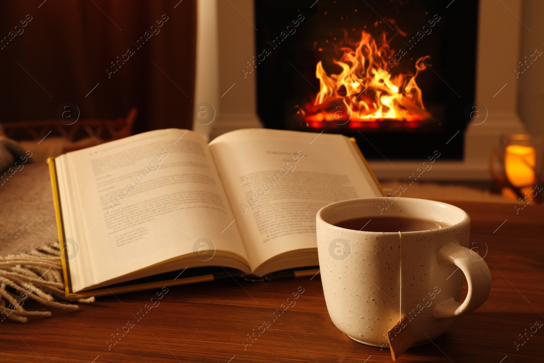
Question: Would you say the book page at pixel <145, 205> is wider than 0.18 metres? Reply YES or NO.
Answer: NO

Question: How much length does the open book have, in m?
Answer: 0.27

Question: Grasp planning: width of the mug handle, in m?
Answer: 0.03

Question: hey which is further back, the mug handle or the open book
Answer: open book

